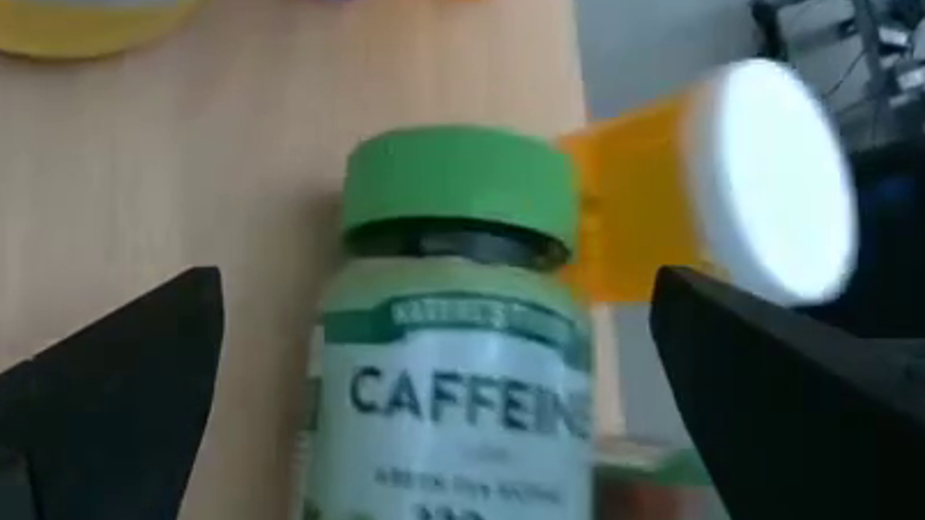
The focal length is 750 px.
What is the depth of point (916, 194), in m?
1.821
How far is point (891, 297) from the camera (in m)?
1.846
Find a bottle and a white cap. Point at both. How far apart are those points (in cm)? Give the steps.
Bottle: at (449, 424), depth ≈ 10.3 cm
White cap: at (762, 148), depth ≈ 12.5 cm
Offset across the image ≈ 6.8 cm
Depth offset = 12.5 - 10.3 = 2.2 cm
Straight-line distance = sqrt(offset across the image^2 + depth offset^2) = sqrt(6.8^2 + 2.2^2) = 7.1 cm
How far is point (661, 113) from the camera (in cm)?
13.4
